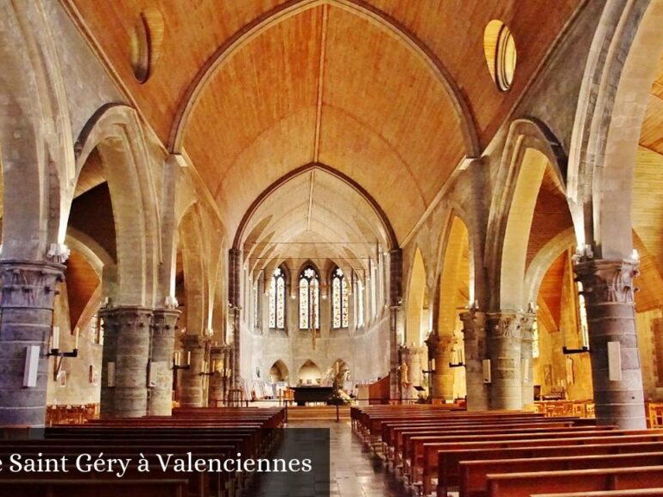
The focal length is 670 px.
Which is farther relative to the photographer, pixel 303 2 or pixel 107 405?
pixel 303 2

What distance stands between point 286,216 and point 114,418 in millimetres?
23860

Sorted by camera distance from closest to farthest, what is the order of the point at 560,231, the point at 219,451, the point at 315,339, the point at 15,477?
1. the point at 15,477
2. the point at 219,451
3. the point at 560,231
4. the point at 315,339

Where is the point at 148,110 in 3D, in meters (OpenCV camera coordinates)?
(-4.01, -3.03, 14.98)

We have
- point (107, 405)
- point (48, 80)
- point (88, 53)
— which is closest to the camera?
point (48, 80)

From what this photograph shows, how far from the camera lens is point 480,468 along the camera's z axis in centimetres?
524

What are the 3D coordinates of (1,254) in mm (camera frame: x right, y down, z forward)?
(-4616, 91, 9608)

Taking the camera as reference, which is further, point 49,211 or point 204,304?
point 204,304

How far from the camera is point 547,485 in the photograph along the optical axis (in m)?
4.56

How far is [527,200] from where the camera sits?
1506cm

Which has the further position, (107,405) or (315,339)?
(315,339)

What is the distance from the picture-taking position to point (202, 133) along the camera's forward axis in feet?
62.3

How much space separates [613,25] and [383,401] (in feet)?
69.1

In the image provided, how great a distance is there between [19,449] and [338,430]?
1260cm

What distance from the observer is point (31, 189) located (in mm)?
9751

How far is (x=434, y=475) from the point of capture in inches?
301

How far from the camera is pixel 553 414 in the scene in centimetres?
1876

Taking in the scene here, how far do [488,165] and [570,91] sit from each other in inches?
206

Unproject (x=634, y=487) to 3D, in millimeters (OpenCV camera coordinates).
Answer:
(2109, 1670, 4613)

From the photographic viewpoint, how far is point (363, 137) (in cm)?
2443

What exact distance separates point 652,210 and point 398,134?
26.5 feet

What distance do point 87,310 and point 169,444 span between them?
1980 cm

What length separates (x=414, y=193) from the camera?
24.4 m
